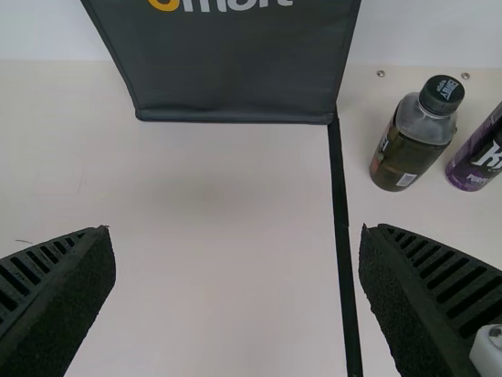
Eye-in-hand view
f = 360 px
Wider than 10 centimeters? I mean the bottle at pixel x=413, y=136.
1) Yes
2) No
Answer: 2
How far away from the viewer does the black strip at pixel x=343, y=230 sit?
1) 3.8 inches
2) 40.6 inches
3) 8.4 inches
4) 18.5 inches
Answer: 4
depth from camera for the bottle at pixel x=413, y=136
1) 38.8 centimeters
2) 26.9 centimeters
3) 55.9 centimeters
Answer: 1
